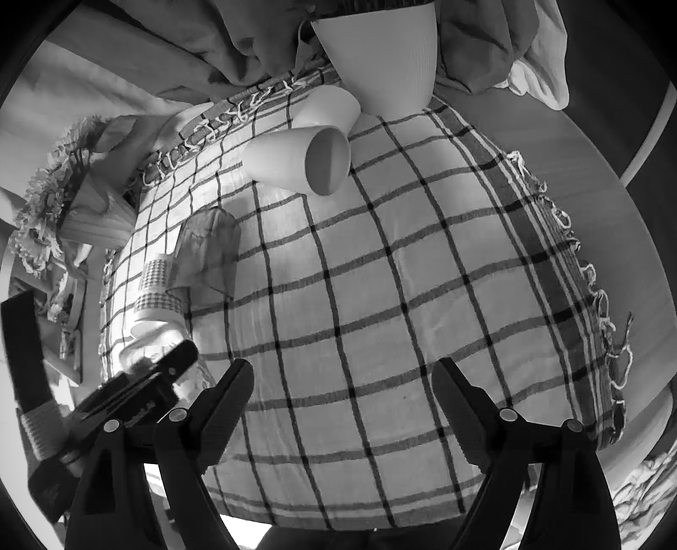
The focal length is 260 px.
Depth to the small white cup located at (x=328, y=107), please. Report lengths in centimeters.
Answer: 23.5 centimetres.
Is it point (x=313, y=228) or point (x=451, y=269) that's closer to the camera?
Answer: Point (x=451, y=269).
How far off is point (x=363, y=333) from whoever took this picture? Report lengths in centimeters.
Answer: 21.1 centimetres.
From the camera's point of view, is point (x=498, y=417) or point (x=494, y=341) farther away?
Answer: Point (x=494, y=341).
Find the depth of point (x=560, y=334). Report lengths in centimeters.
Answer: 15.8 centimetres.
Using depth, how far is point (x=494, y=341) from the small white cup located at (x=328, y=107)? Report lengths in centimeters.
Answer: 28.2 centimetres.
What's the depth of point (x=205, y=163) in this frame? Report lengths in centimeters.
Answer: 36.2 centimetres.
